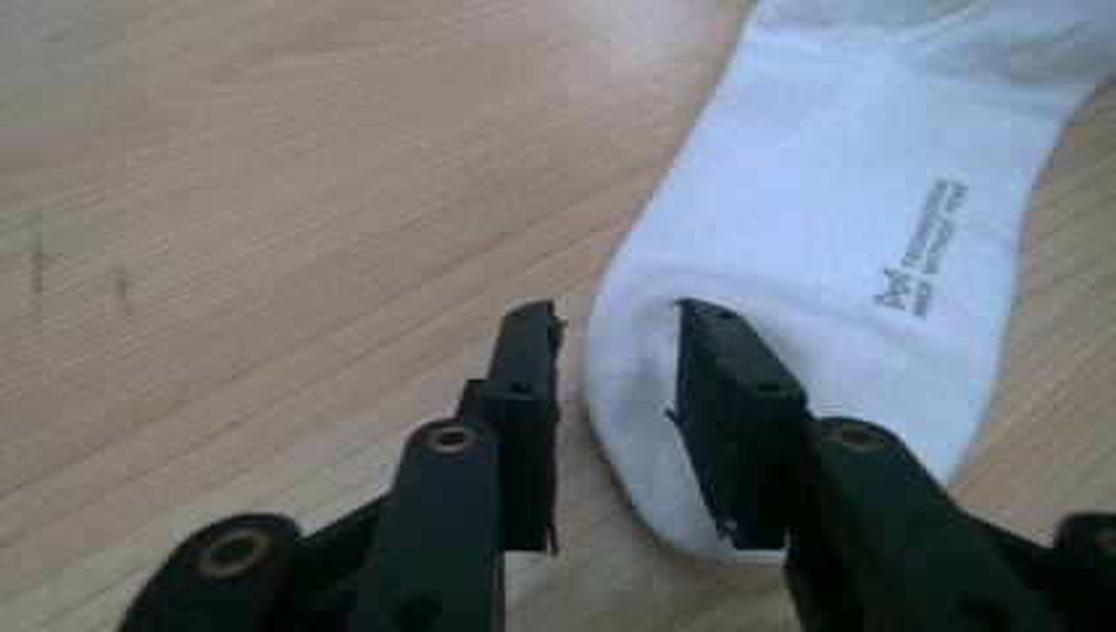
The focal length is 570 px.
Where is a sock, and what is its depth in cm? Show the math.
Position in the image: (830, 219)
Endpoints: (662, 186), (1006, 317)
Span in the image = √((1006 - 662)² + (317 - 186)²) = 368 px
Real span ≈ 8.2 cm
Depth = focal length · real span / span in the image = 570 · 8.2 / 368 = 12.7 cm
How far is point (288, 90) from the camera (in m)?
0.17
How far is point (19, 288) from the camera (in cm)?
14.8
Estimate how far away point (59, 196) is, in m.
0.16
